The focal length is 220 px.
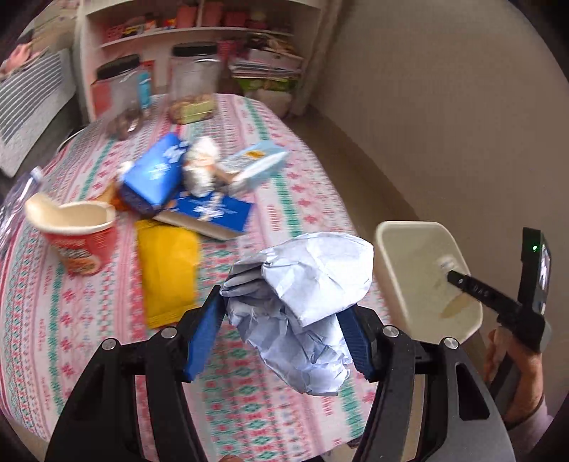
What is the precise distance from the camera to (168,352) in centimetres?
6.0

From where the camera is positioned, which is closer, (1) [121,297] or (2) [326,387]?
(2) [326,387]

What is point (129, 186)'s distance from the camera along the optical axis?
7.29 inches

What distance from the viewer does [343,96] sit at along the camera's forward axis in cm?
80.5

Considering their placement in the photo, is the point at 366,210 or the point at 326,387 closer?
the point at 326,387

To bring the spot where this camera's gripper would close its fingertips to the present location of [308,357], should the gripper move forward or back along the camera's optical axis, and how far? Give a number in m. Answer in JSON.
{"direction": "back", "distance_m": 0.025}

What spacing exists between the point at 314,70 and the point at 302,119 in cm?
29.1

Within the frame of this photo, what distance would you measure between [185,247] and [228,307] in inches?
4.77

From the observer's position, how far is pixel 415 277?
42.2cm

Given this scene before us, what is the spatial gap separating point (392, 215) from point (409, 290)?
381mm

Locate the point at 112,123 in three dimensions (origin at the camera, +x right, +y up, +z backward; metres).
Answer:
(-0.333, 0.223, -0.295)

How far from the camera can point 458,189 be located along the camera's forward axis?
480 millimetres

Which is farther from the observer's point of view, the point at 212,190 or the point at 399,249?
the point at 399,249

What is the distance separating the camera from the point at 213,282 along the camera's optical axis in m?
0.210

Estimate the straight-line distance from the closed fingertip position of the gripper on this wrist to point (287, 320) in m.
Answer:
0.024

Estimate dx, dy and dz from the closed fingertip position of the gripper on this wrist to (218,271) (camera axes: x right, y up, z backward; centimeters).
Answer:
(-6.3, -0.2, -8.8)

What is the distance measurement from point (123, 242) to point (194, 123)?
27.9 centimetres

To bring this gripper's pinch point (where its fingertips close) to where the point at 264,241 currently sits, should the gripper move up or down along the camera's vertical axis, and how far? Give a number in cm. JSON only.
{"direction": "up", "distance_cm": 2.8}

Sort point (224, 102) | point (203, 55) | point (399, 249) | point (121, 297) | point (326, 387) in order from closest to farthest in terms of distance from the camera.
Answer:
point (326, 387), point (121, 297), point (203, 55), point (399, 249), point (224, 102)

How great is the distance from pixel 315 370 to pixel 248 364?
94mm

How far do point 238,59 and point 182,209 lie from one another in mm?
900

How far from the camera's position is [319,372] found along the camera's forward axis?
101 millimetres

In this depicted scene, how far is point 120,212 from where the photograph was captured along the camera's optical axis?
228mm

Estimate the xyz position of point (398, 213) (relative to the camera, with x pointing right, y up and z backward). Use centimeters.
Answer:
(43.2, 7.9, -71.5)

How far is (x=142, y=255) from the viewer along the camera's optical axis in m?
0.197

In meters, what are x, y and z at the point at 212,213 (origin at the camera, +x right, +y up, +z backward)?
(-0.073, 0.023, -0.226)

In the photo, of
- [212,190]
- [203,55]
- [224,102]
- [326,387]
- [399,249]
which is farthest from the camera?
[224,102]
